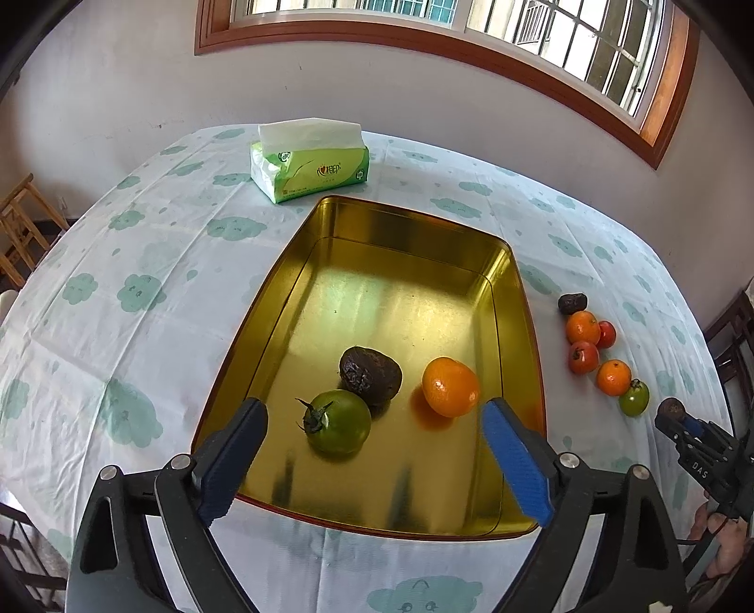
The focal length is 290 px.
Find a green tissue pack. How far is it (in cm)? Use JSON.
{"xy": [309, 160], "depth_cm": 28.9}
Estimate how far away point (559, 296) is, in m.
0.289
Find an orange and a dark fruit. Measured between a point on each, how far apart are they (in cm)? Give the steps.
Orange: pixel (449, 386), depth: about 16.7 cm
Dark fruit: pixel (370, 369), depth: about 16.4 cm
Offset across the image: about 4.9 cm
Depth offset = 16.7 - 16.4 = 0.3 cm
Straight-line distance = sqrt(offset across the image^2 + depth offset^2) = sqrt(4.9^2 + 0.3^2) = 4.9 cm
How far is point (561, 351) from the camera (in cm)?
23.8
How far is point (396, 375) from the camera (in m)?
0.173
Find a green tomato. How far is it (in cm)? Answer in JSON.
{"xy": [340, 420], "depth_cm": 14.2}
